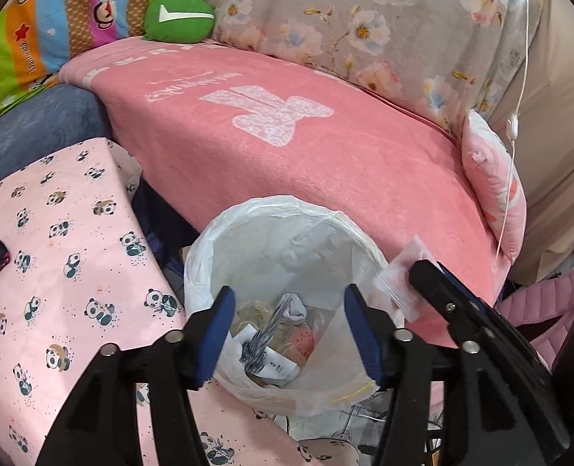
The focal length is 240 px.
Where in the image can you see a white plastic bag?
(264, 222)

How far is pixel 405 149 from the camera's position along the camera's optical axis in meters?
0.506

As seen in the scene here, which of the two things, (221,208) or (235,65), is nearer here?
(221,208)

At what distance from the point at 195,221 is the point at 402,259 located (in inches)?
16.83

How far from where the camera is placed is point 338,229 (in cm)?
33.1

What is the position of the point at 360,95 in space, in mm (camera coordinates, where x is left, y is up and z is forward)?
(-249, 467, 695)

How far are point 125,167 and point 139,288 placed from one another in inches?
14.96

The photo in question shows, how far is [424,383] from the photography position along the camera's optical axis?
53 mm

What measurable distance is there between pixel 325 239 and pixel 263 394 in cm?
23.4

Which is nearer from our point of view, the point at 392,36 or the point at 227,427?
the point at 227,427

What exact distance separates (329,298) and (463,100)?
821mm

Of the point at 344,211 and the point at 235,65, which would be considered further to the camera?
the point at 235,65

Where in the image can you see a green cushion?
(180, 17)

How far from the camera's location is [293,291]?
1.443 ft

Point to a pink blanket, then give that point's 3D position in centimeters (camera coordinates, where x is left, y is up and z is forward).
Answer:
[307, 160], at (-3.2, 11.2, 35.9)

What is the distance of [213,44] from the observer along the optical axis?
825 millimetres

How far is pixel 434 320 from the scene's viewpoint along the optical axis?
356mm

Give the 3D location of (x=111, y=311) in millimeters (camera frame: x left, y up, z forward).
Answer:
(175, -80, 184)

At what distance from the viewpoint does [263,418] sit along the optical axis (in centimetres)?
16.9

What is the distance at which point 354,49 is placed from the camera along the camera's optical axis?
667 millimetres
